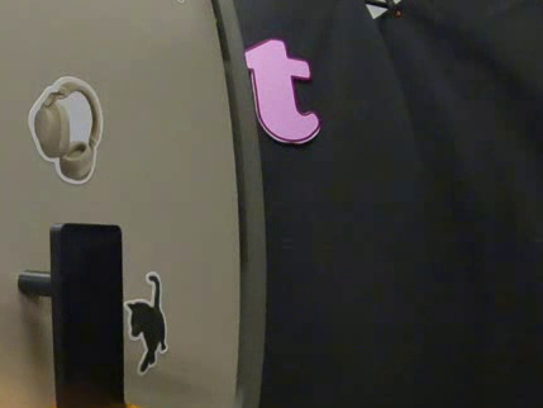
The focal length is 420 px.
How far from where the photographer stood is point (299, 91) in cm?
63.6

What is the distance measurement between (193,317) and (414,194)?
1.929 feet

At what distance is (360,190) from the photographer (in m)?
0.636

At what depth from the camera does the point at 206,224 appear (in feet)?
0.625

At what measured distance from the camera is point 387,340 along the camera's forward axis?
601 mm

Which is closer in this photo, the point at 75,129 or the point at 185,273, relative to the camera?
the point at 75,129

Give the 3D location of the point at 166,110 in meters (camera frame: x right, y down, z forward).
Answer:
(-0.045, -0.048, 0.174)

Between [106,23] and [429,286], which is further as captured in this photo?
[429,286]

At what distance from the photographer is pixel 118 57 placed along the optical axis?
150 mm

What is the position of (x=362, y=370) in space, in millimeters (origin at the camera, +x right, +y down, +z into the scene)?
(163, 273, 573)

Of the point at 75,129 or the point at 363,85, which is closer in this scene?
the point at 75,129

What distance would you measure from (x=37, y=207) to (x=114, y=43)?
0.292 ft

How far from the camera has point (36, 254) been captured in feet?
0.344

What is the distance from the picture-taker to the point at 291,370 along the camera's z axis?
1.730 ft

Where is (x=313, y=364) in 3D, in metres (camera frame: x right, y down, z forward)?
(0.077, 0.248, 0.543)

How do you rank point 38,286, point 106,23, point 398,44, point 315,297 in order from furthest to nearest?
1. point 398,44
2. point 315,297
3. point 106,23
4. point 38,286

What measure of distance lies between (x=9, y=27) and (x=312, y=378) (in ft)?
1.886

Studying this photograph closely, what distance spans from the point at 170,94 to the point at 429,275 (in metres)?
0.610

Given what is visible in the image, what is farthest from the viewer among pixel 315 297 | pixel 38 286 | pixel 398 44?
pixel 398 44

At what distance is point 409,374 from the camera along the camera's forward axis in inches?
23.90

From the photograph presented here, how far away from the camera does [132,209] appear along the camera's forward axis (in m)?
0.147

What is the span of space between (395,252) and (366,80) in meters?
0.335

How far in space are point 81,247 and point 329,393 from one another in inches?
21.89
